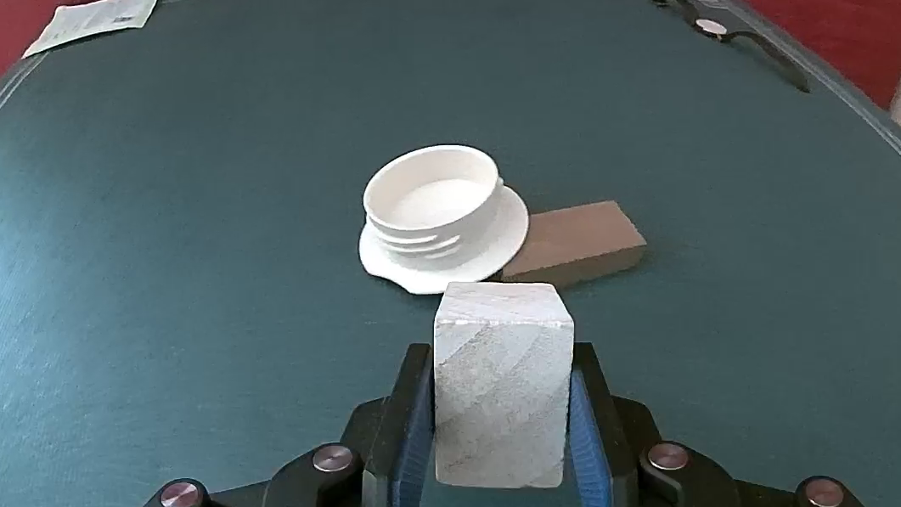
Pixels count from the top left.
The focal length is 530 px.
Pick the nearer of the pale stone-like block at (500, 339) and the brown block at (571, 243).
pale stone-like block

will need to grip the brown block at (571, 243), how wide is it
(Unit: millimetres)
30

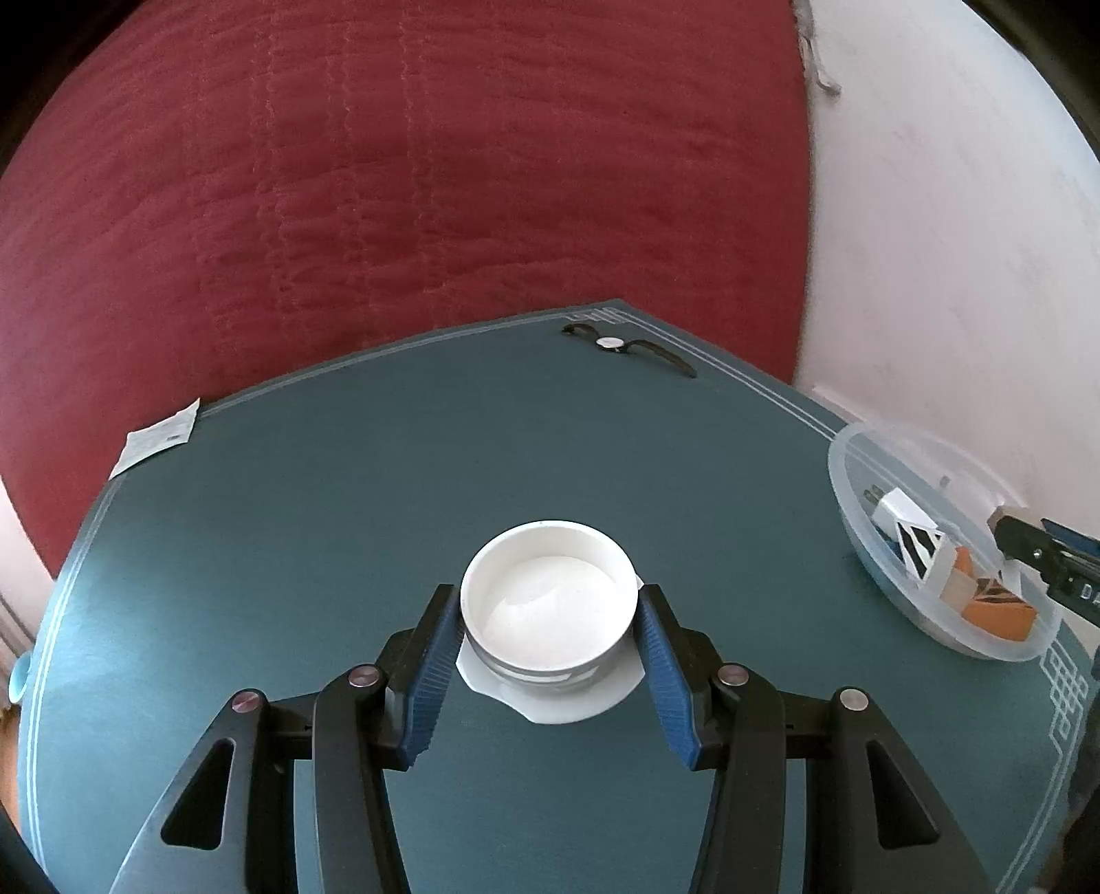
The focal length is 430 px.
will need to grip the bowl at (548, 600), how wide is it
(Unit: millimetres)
48

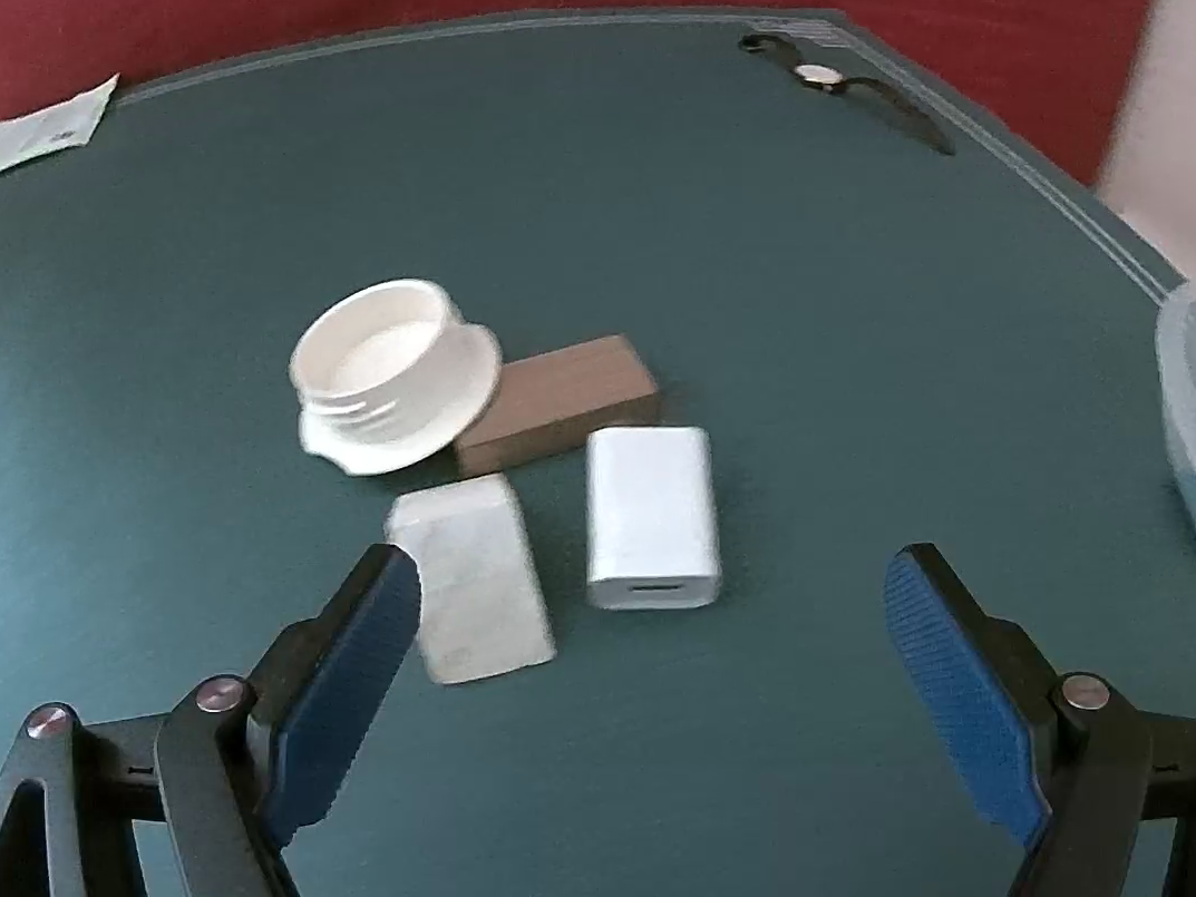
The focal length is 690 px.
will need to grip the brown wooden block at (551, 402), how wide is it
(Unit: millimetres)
30

